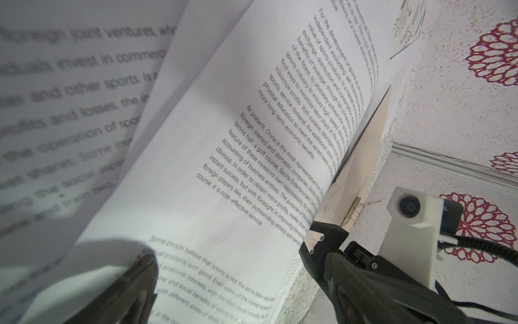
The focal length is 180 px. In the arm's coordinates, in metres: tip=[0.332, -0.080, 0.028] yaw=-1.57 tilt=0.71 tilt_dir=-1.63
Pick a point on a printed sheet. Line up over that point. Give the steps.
Printed sheet: at (224, 145)
Going straight down, the gripper lands at: (214, 231)
Error right in the image ≈ 0.011 m
Error up in the image ≈ 0.051 m
Image right, in the arm's axes = (cos(yaw), sin(yaw)) = (cos(-1.57), sin(-1.57)) = (0.001, -1.000)
Image up, in the arm's axes = (-sin(yaw), cos(yaw)) = (1.000, 0.001)
Move = error right * image right + error up * image up = 0.011 * (0.001, -1.000) + 0.051 * (1.000, 0.001) = (0.051, -0.011) m
New position = tip + move = (0.332, -0.080) + (0.051, -0.011) = (0.383, -0.091) m
Distance to move = sqrt(0.051^2 + (-0.011)^2) = 0.052 m
Lined up to begin with (within 0.02 m)? 0.052 >= 0.02, so no
